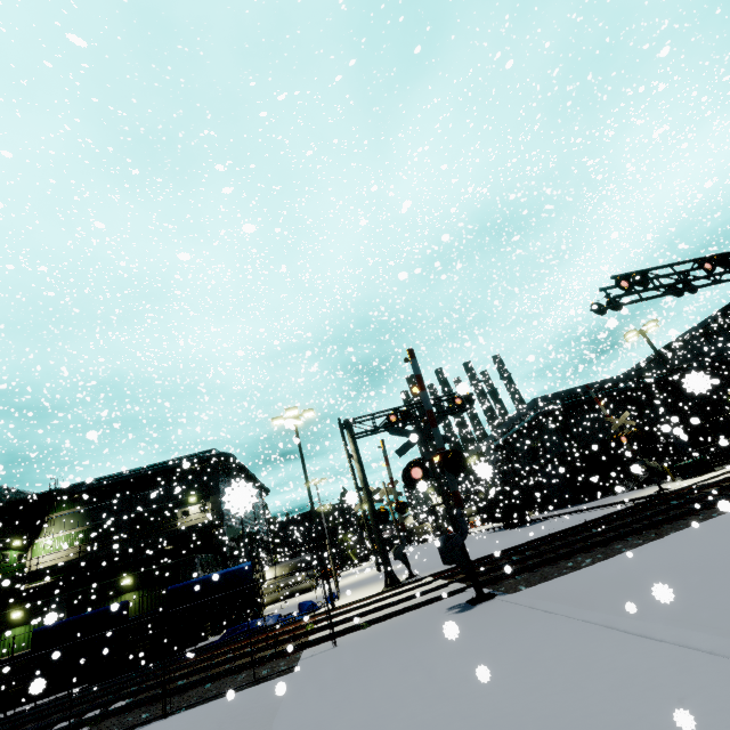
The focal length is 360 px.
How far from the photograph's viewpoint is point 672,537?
10.7m

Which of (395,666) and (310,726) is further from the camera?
(395,666)

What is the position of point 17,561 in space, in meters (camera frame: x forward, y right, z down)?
(30.38, -28.90, 16.37)

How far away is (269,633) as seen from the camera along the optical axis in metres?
15.5

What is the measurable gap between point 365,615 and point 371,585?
1102 centimetres

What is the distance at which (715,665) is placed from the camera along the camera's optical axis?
3520 mm

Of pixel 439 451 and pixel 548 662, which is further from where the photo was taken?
pixel 439 451

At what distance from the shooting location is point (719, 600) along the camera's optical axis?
18.4 ft

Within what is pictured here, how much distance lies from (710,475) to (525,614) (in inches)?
955

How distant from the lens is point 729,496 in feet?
42.2

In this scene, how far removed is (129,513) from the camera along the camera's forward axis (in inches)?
1318

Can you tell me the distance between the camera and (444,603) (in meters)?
10.3

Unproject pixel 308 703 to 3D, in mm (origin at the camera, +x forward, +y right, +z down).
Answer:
(6066, -938, 5621)

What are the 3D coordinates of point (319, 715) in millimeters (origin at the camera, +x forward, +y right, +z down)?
(5391, -665, 5180)

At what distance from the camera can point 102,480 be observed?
110 ft

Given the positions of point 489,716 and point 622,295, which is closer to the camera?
point 489,716

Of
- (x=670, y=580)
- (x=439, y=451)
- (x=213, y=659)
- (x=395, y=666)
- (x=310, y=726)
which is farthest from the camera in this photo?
(x=213, y=659)

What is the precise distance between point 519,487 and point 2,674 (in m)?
39.0

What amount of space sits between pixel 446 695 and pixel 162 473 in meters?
36.0

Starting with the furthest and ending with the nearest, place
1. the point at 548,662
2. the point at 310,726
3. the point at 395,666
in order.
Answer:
1. the point at 395,666
2. the point at 310,726
3. the point at 548,662

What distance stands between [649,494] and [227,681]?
24.8 metres

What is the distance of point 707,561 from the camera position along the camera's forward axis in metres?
7.60

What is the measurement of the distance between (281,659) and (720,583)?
404 inches
